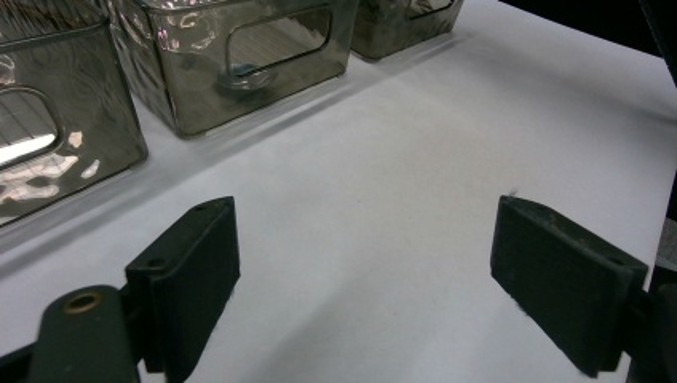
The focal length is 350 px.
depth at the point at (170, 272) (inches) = 2.5
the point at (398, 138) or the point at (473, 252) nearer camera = point at (473, 252)
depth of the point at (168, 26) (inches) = 6.2
